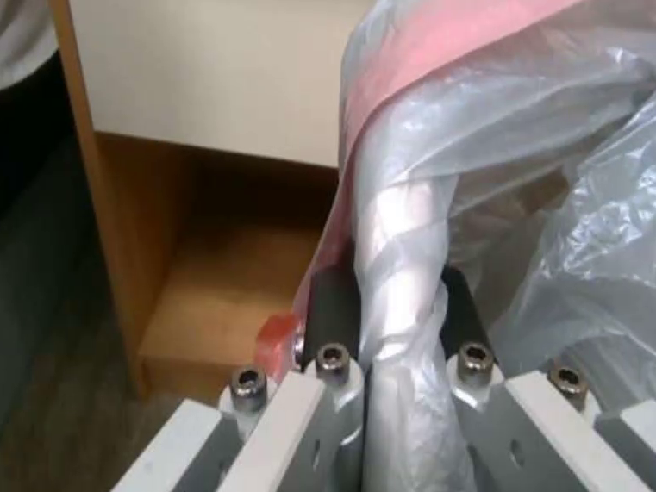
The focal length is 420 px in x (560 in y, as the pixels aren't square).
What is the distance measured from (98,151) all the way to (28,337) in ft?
0.821

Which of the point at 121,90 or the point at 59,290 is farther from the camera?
the point at 59,290

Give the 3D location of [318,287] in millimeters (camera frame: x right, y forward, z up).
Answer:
(-3, 125, -9)

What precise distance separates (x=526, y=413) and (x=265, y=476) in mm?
49

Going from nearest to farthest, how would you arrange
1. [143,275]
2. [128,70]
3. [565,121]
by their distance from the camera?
[565,121]
[128,70]
[143,275]

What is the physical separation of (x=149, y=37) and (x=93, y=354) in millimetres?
366

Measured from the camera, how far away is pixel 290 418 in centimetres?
8.1

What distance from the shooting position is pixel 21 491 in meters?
0.442

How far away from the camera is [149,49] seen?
30.2cm

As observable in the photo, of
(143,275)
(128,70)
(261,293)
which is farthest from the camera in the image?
(261,293)

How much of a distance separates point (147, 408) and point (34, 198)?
0.709ft

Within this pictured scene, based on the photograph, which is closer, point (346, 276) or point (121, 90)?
point (346, 276)

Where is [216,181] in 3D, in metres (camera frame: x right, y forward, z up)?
(-0.178, 0.684, 0.078)

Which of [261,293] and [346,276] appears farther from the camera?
[261,293]

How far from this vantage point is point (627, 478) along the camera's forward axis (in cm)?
6.4

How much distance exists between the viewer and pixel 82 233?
0.559 meters

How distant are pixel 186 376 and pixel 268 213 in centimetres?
22.7

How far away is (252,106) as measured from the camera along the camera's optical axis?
0.318 m

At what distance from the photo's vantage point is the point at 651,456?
7.0cm

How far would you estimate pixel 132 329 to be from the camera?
1.513 feet

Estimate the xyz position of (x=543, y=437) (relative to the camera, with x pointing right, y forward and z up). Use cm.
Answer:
(3.9, 7.3, -2.6)

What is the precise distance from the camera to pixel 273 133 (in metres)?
0.328

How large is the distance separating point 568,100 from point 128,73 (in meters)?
0.296
